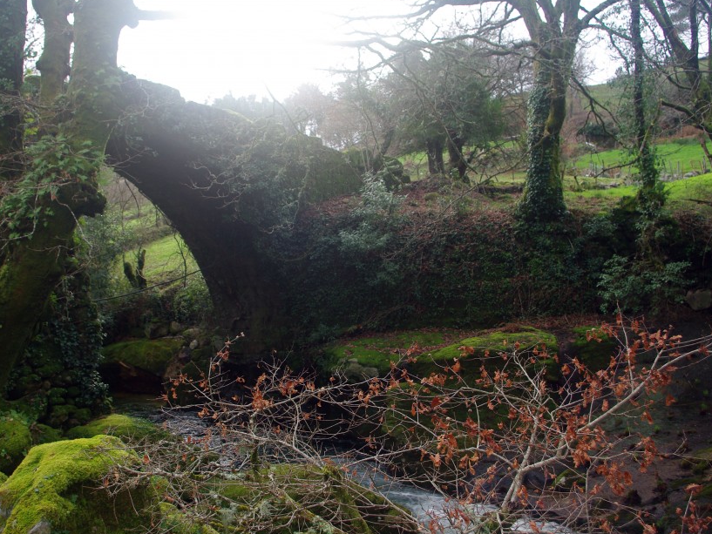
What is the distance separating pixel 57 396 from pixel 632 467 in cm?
868

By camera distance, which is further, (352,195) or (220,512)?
(352,195)

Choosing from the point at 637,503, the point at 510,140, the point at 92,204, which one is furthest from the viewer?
the point at 510,140

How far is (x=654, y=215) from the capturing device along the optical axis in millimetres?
12079

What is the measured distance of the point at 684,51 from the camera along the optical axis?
384 inches

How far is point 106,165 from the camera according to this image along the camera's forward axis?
906cm

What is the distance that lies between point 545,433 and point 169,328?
14.0m

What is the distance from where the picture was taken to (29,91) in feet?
30.8

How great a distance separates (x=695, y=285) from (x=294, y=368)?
8.64 metres

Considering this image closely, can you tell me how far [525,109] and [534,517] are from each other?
444 inches

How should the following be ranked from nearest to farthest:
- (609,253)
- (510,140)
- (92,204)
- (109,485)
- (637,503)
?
(109,485), (637,503), (92,204), (609,253), (510,140)

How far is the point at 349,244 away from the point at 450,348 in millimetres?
4126

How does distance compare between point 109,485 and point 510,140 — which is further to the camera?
point 510,140

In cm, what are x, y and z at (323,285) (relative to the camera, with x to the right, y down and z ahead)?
(-83, 46, 1453)

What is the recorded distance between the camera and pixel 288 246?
1452 cm

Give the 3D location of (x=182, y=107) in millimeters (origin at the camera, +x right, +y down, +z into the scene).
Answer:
(-3701, -3400, 12097)

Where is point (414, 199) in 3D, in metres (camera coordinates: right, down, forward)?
(1.53, -1.81, 15.45)

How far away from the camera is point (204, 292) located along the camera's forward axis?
16.5 metres

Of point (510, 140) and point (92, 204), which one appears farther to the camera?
point (510, 140)

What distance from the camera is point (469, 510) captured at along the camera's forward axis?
399 cm

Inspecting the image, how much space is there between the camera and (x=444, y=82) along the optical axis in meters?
8.67

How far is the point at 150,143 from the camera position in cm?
1192

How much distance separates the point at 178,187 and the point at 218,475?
29.9 ft
